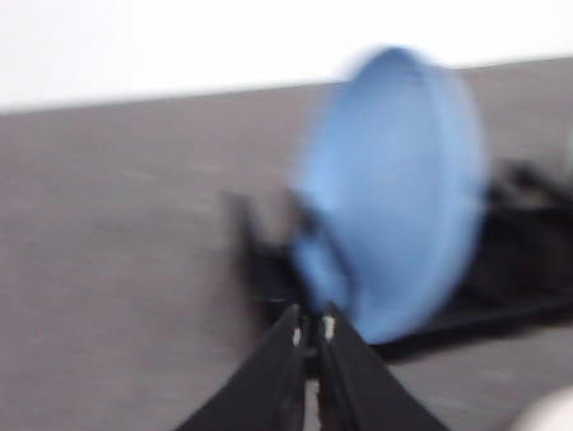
1. Please tell me the depth of point [187, 69] as seen from the camera.
763 millimetres.
2. Of point [141, 3] and point [260, 297], which has the smaller depth?
Point [260, 297].
3. Distance of point [343, 265] from the lens?
435 millimetres.
4. Work out how far point [234, 403] is from the camera's viewpoint.
86 millimetres.
5. Distance of point [260, 297] relative to point [187, 69]?
459 millimetres.
6. between point [466, 305] and point [269, 117] which is further from camera
Point [269, 117].
7. What's the straight distance from point [466, 305] over to point [234, 403]?
368 millimetres.
